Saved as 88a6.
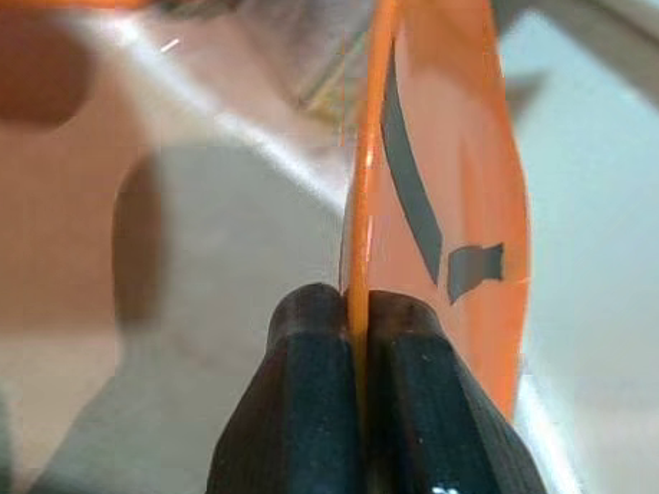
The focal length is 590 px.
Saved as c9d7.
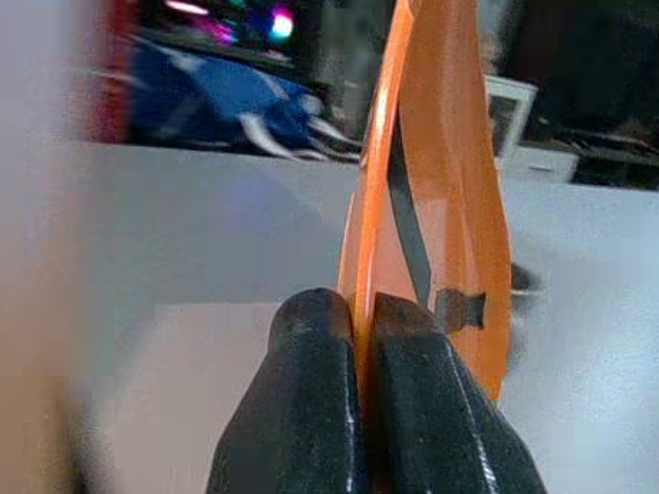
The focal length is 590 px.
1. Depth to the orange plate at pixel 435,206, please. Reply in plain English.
Maybe 17.3 cm.
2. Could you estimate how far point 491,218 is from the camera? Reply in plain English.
I'd say 21.2 cm.
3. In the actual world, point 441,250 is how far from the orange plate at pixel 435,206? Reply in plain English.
Straight line: 1.5 cm.
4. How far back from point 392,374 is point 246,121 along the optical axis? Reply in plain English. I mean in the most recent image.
Something like 92.5 cm.
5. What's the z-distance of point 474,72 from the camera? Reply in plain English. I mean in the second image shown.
Estimated at 17.6 cm.
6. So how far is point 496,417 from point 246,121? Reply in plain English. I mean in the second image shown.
Roughly 97.2 cm in a straight line.
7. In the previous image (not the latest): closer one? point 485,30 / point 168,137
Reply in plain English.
point 485,30
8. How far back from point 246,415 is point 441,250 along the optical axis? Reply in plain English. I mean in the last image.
Looks like 11.3 cm.
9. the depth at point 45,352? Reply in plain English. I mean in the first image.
Approximately 16.0 cm.
